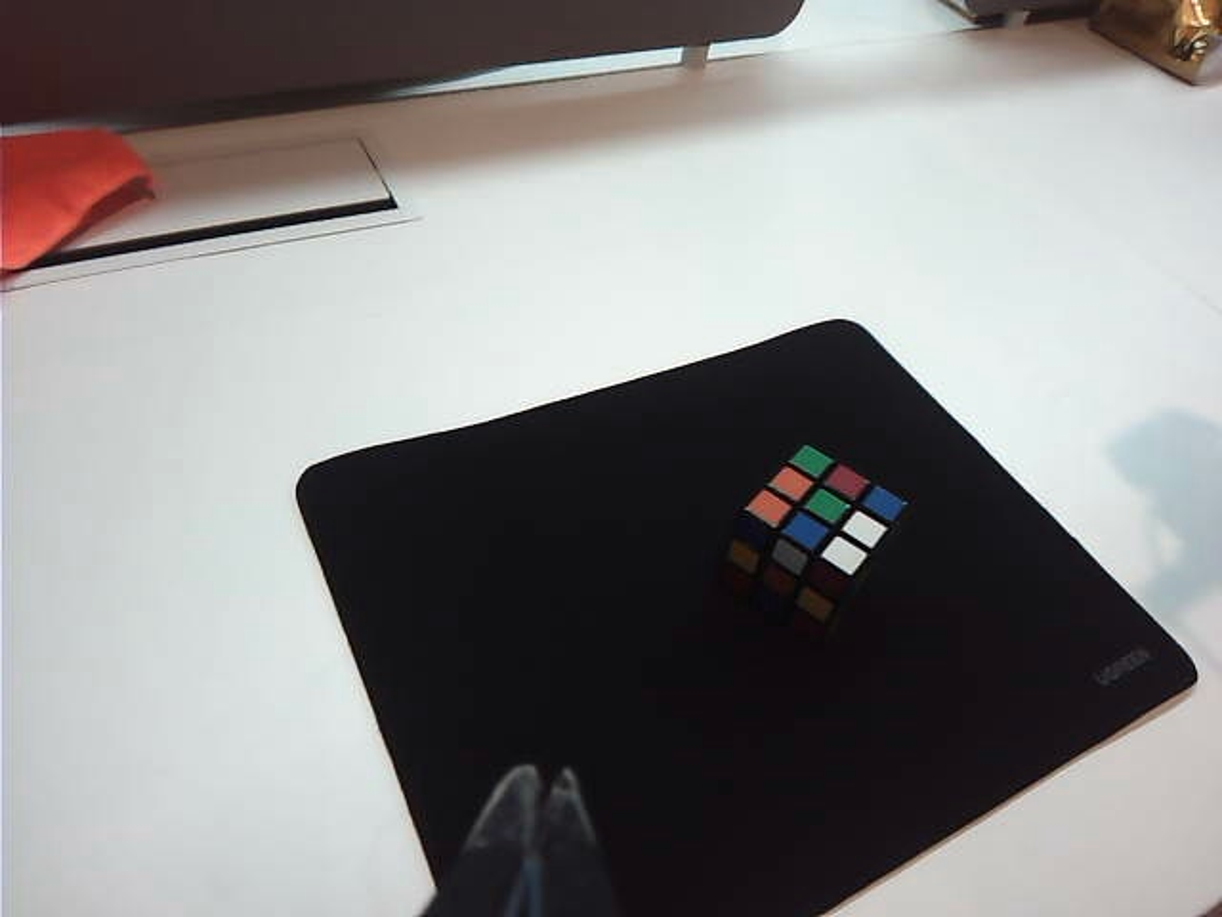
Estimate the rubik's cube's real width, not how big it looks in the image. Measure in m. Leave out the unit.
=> 0.056
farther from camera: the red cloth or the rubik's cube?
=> red cloth
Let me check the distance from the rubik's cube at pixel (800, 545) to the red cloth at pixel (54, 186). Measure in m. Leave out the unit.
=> 0.506
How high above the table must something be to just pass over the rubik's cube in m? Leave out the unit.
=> 0.062
